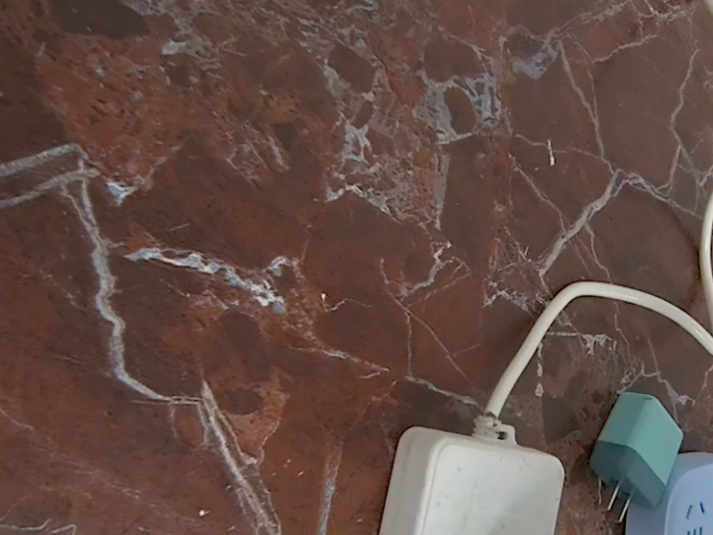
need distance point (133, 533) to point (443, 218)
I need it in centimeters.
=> The direct distance between point (133, 533) and point (443, 218) works out to 16.5 cm.
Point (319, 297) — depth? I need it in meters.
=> The distance from the camera to point (319, 297) is 0.264 m.
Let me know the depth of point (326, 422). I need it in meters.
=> The z-distance from the camera to point (326, 422) is 0.264 m.
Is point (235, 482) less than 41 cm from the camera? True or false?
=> True
